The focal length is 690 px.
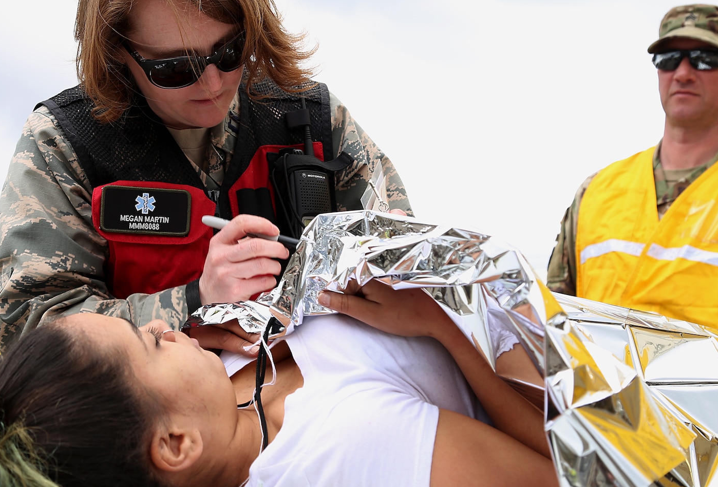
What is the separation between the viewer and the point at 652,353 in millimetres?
1524

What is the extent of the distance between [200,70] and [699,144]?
2.33 meters

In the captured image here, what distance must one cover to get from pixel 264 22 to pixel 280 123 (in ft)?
1.28

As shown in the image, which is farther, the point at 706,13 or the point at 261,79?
the point at 706,13

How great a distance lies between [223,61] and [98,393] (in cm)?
100

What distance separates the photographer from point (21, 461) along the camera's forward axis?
117 centimetres

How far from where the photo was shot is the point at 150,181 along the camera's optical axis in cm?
210

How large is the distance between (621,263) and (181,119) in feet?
6.60

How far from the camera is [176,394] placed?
4.52 feet

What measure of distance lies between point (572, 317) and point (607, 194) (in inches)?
76.5

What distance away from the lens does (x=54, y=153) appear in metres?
1.99

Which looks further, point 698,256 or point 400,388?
point 698,256

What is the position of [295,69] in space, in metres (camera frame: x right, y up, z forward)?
(-0.21, 0.57, 2.22)

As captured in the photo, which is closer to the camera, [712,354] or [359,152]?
[712,354]

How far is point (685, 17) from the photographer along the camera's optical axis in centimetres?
319

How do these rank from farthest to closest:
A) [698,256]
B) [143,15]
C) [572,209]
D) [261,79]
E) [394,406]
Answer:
1. [572,209]
2. [698,256]
3. [261,79]
4. [143,15]
5. [394,406]

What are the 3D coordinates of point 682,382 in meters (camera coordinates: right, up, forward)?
(0.66, -0.28, 1.47)

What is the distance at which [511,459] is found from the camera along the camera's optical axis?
1288 millimetres

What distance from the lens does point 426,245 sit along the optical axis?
1352 millimetres

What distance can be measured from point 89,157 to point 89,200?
13 centimetres

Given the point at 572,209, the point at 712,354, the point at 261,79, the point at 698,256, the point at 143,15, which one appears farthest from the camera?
the point at 572,209

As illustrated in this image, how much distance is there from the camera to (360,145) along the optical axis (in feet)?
7.89

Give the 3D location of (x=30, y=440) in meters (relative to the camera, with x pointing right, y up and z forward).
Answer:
(-0.60, -0.36, 1.21)
